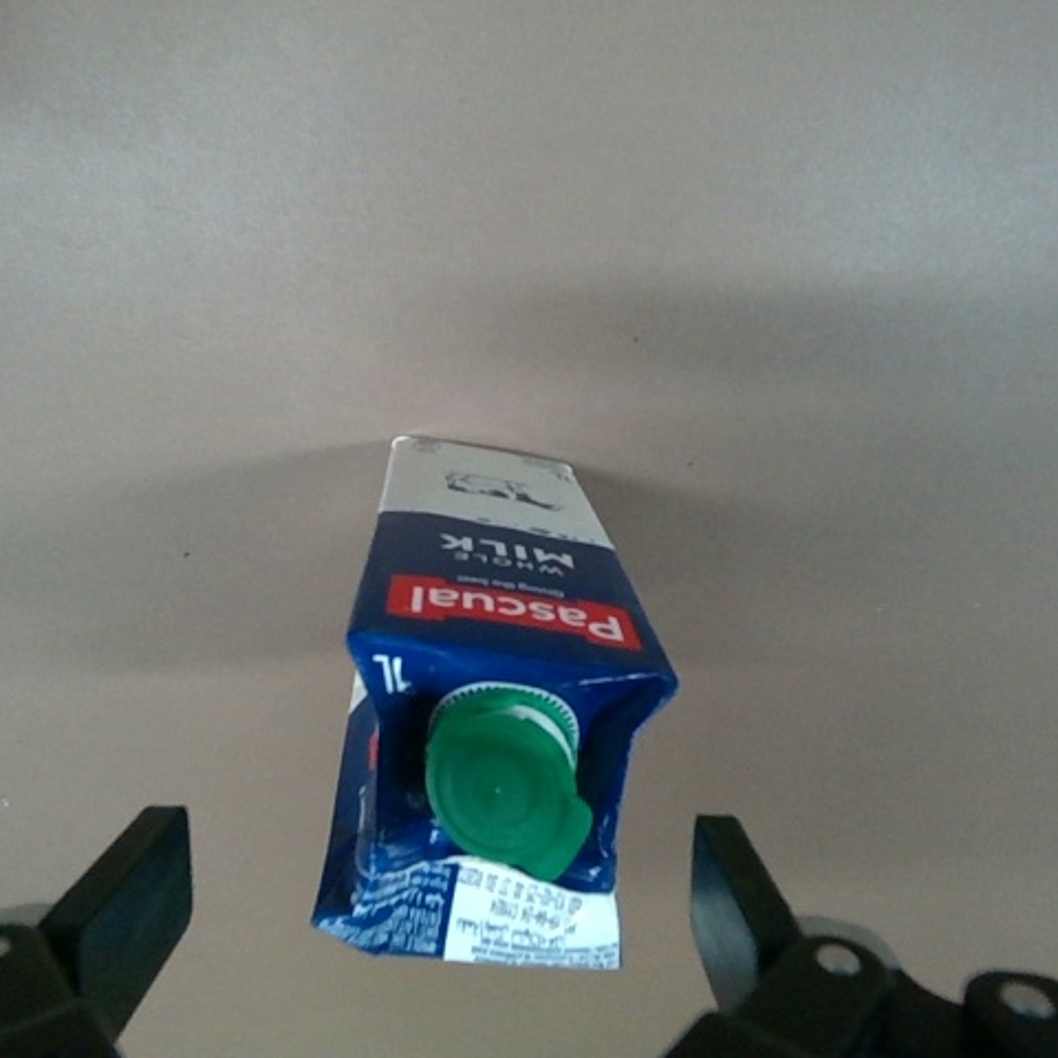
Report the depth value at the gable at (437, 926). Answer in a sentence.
The distance between the lens and the gable at (437, 926) is 18.0 cm.
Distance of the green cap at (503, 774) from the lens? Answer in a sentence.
The green cap at (503, 774) is at a depth of 16.5 cm.
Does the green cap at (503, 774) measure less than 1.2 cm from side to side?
No
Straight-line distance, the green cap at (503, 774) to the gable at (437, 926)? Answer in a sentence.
The distance of the green cap at (503, 774) from the gable at (437, 926) is about 4.1 cm.
